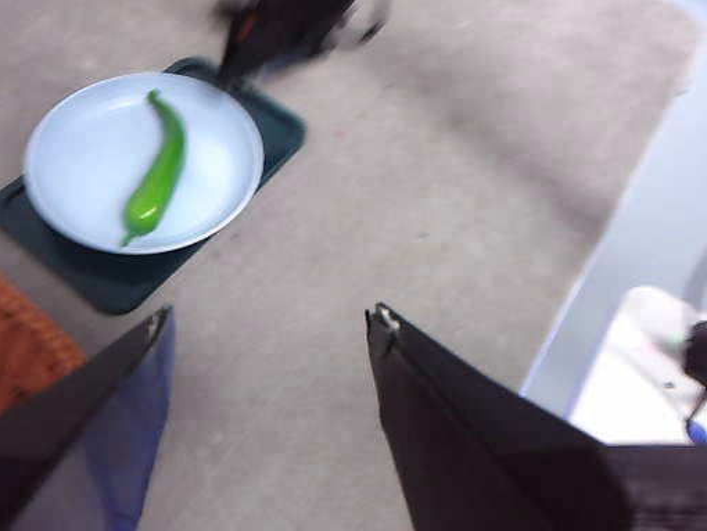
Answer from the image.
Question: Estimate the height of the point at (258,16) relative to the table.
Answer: It's 171 mm up.

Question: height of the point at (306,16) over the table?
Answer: It's 178 mm up.

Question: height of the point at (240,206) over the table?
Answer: It's 18 mm up.

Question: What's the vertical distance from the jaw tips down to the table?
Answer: The drop is 338 mm.

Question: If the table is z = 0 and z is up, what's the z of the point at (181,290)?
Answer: It's 0 mm up.

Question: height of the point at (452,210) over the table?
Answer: Its height is 0 mm.

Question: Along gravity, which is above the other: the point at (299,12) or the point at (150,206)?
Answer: The point at (299,12) is higher.

